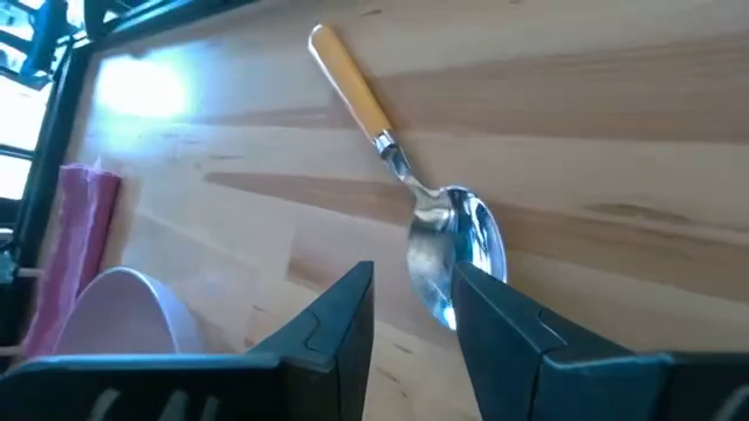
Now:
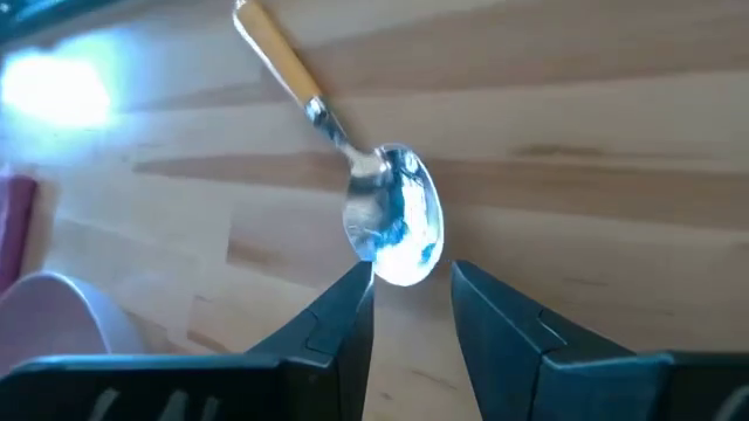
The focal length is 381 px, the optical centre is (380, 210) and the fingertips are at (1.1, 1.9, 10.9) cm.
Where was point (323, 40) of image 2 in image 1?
[395, 71]
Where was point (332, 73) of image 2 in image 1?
[402, 105]
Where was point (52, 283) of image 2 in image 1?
[128, 278]
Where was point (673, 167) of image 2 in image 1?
out of view
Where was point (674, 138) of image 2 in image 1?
out of view
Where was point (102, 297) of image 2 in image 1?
[171, 295]
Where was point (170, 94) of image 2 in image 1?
[245, 110]
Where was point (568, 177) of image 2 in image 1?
[647, 241]
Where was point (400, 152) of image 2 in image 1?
[467, 195]
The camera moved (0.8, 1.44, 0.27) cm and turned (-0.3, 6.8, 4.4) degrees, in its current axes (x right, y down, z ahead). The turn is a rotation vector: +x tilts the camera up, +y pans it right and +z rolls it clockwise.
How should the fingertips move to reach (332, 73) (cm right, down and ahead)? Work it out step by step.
In image 1: (402, 105)
Lens distortion: small
Corrected for the turn = (402, 105) rotated by (0.3, -6.8, -4.4) degrees = (349, 103)
Parallax in y = 103 - 73 = 30 px
Pixels from centre = 103 - 210 = -107 px
Depth = (focal length * move down - pixels from centre * move ahead) / parallax = (381 * 1.44 - (-107) * 0.27) / 30 = (548.64 - (-28.89)) / 30 = 577.53 / 30 = 19.3 cm
Right of the camera = (x - centre x) * depth / focal length = (332 - 380) * 19.3 / 381 = -2.4 cm
Down from the camera = (y - centre y) * depth / focal length = (73 - 210) * 19.3 / 381 = -6.9 cm
From the fingertips = (right, down, depth) - fingertips = (-2.4, -6.9, 19.3) - (1.1, 1.9, 10.9) = (-3.5, -8.8, 8.4) cm
If I closed now, would that point be between the fingertips? no
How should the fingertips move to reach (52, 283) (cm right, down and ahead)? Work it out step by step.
In image 1: (128, 278)
Lens distortion: small
Corrected for the turn = (128, 278) rotated by (0.3, -6.8, -4.4) degrees = (64, 305)
Parallax in y = 305 - 283 = 22 px
Pixels from centre = 305 - 210 = 95 px
Depth = (focal length * move down - pixels from centre * move ahead) / parallax = (381 * 1.44 - 95 * 0.27) / 22 = (548.64 - 25.65) / 22 = 522.99 / 22 = 23.8 cm
Right of the camera: about -20.8 cm
Down from the camera: about 4.6 cm
From the fingertips = (right, down, depth) - fingertips = (-20.8, 4.6, 23.8) - (1.1, 1.9, 10.9) = (-21.9, 2.7, 12.9) cm
If I closed now, would that point be between the fingertips? no
